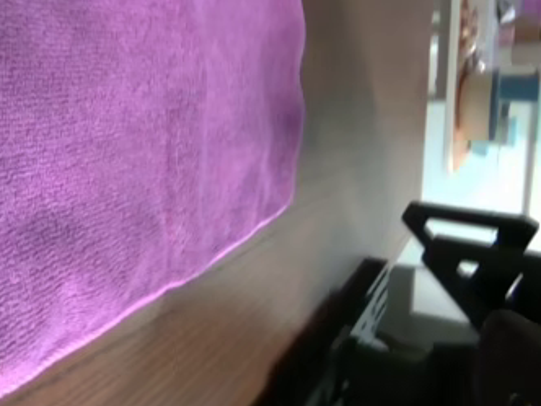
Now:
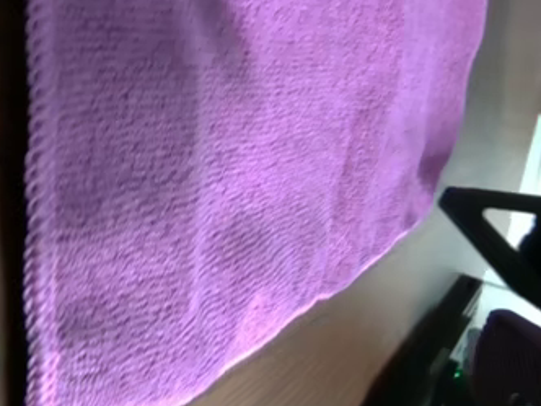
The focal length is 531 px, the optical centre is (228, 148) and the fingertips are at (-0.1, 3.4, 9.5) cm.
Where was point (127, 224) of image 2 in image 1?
out of view
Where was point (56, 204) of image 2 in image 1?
out of view
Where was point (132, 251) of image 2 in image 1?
out of view
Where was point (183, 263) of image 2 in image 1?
out of view
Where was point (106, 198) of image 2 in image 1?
out of view
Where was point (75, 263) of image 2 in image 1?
out of view
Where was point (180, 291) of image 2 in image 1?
out of view
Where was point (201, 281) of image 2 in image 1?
out of view
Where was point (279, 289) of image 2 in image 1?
[97, 276]
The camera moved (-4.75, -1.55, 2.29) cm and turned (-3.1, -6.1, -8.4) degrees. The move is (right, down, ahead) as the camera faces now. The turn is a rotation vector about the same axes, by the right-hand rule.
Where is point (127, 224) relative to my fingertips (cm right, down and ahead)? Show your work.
Same point in image 1: out of view, so can't triangulate
Depth ≈ 10.9 cm
Right of the camera = (x − centre x) × depth ÷ focal length = (127 − 228) × 10.9 ÷ 531 = -2.1 cm
Down from the camera = (y − centre y) × depth ÷ focal length = (224 − 148) × 10.9 ÷ 531 = 1.6 cm
From the fingertips = (right, down, depth) − fingertips = (-2.1, 1.6, 10.9) − (-0.1, 3.4, 9.5) = (-2.0, -1.8, 1.4) cm
Between the fingers? no
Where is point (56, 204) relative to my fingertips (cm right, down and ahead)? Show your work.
Same point in image 1: out of view, so can't triangulate
Depth ≈ 9.4 cm
Right of the camera = (x − centre x) × depth ÷ focal length = (56 − 228) × 9.4 ÷ 531 = -3.0 cm
Down from the camera = (y − centre y) × depth ÷ focal length = (204 − 148) × 9.4 ÷ 531 = 1.0 cm
From the fingertips = (right, down, depth) − fingertips = (-3.0, 1.0, 9.4) − (-0.1, 3.4, 9.5) = (-2.9, -2.4, -0.1) cm
Between the fingers? no
